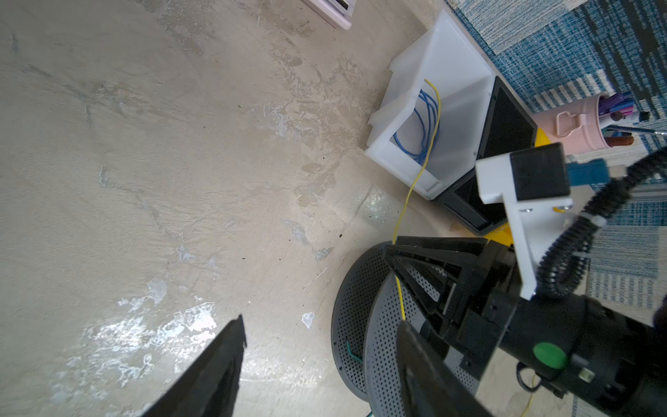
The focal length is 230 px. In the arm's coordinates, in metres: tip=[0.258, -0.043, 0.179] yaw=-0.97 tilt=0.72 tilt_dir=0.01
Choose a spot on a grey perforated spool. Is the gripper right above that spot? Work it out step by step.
Grey perforated spool: at (364, 278)
Going straight down, the gripper lands at: (246, 271)
Error right in the picture: about 0.147 m
Error up in the picture: about -0.019 m
Picture right, in the arm's axes = (cos(yaw), sin(yaw)) = (cos(-0.97), sin(-0.97)) = (0.565, -0.825)
Picture up, in the arm's axes = (-sin(yaw), cos(yaw)) = (0.825, 0.565)
Move = error right * picture right + error up * picture up = 0.147 * (0.565, -0.825) + (-0.019) * (0.825, 0.565) = (0.067, -0.132) m
Target = tip + move = (0.258, -0.043) + (0.067, -0.132) = (0.325, -0.175) m
Length of the move = sqrt(0.067^2 + (-0.132)^2) = 0.148 m
Lined up (within 0.02 m)? 0.148 >= 0.02, so no
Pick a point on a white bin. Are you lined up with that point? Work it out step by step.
White bin: at (443, 58)
Going straight down, the gripper lands at: (246, 271)
Error right in the picture: about 0.244 m
Error up in the picture: about 0.259 m
Picture right, in the arm's axes = (cos(yaw), sin(yaw)) = (cos(-0.97), sin(-0.97)) = (0.565, -0.825)
Picture up, in the arm's axes = (-sin(yaw), cos(yaw)) = (0.825, 0.565)
Move = error right * picture right + error up * picture up = 0.244 * (0.565, -0.825) + 0.259 * (0.825, 0.565) = (0.352, -0.055) m
Target = tip + move = (0.258, -0.043) + (0.352, -0.055) = (0.610, -0.098) m
Length of the move = sqrt(0.352^2 + (-0.055)^2) = 0.356 m
Lined up (within 0.02 m)? 0.356 >= 0.02, so no
